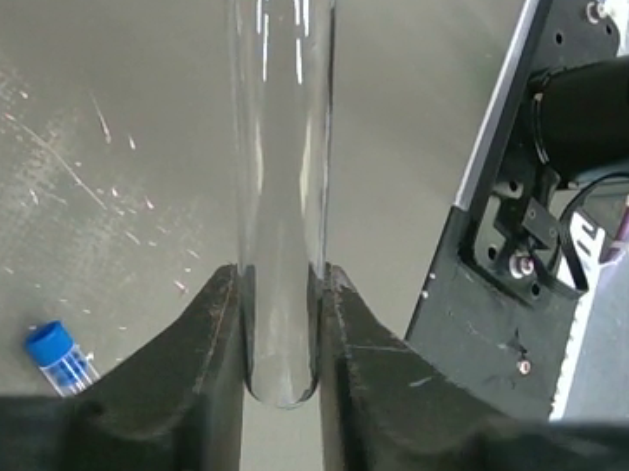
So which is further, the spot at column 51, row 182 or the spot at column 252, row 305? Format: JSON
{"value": "spot at column 51, row 182"}
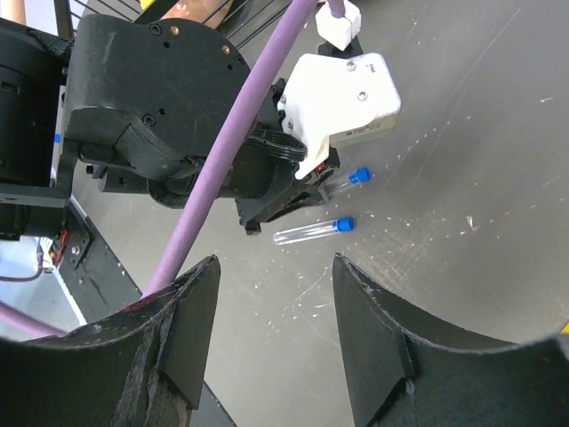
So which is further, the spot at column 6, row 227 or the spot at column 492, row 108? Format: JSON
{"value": "spot at column 6, row 227"}
